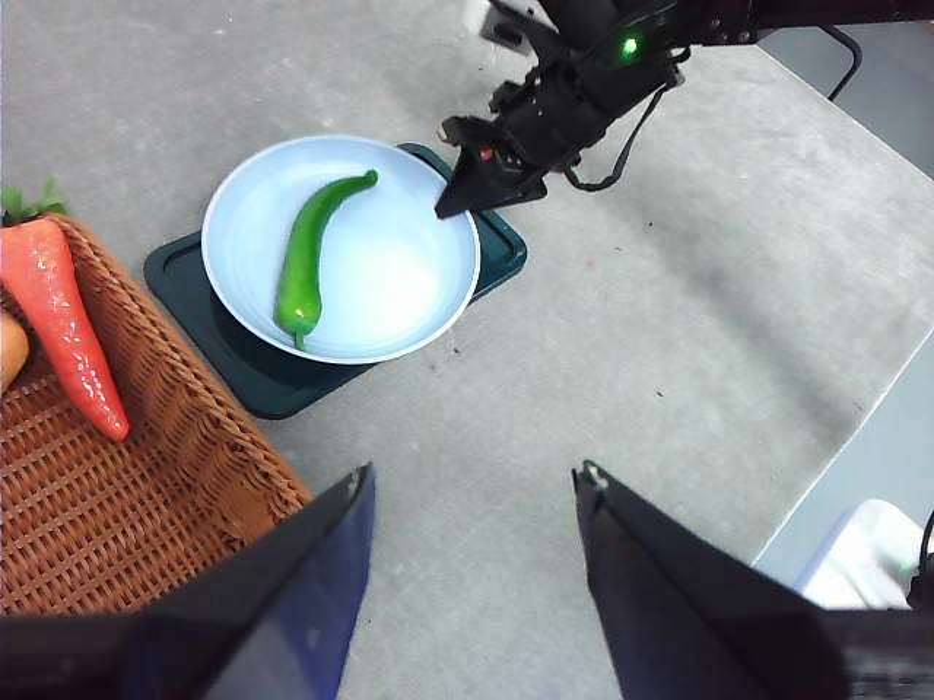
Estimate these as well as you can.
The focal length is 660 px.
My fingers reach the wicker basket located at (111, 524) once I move 21 centimetres left, 15 centimetres down and 21 centimetres forward.
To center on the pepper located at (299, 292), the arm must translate left.
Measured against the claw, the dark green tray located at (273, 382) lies left.
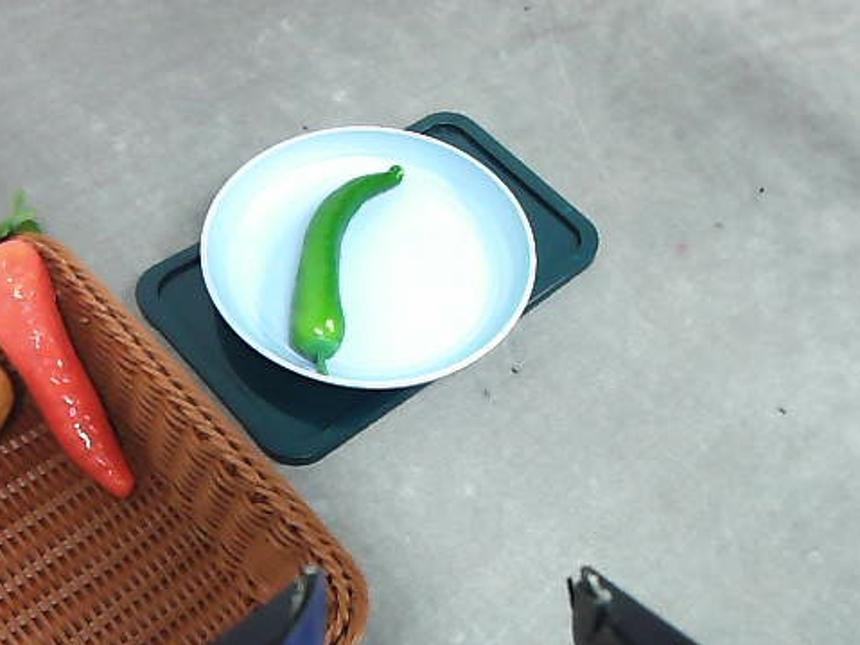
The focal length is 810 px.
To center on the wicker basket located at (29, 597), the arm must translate left.
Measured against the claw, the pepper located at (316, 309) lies left.
